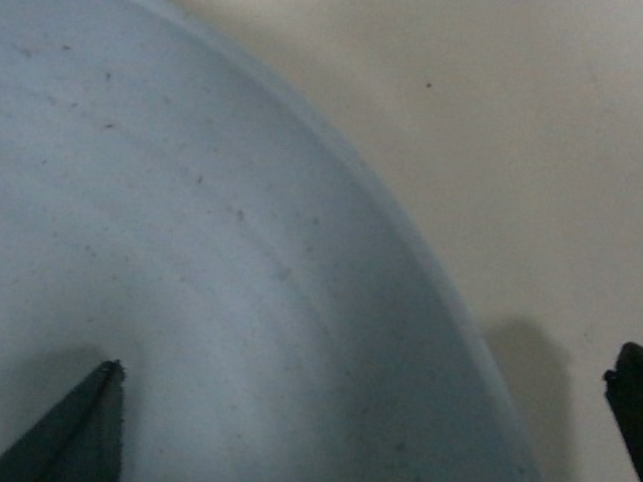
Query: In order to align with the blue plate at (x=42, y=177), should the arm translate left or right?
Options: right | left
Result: left
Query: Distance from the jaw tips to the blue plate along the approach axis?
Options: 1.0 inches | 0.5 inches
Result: 1.0 inches
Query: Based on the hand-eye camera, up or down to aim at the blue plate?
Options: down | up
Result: up
